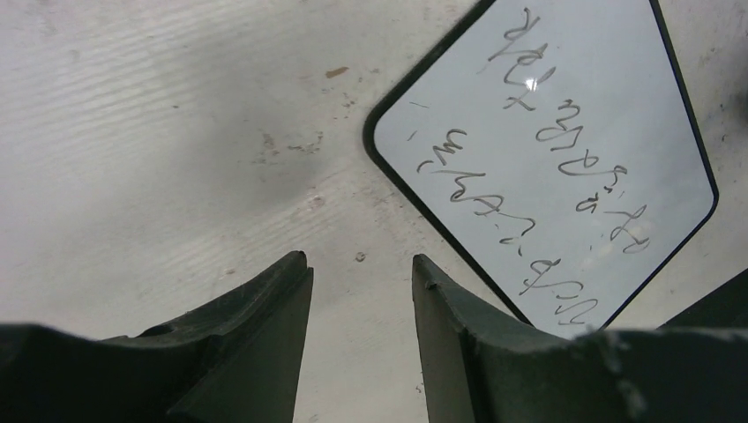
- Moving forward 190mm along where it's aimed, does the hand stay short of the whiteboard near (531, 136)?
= No.
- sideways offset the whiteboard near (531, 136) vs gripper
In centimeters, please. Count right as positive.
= 11.1
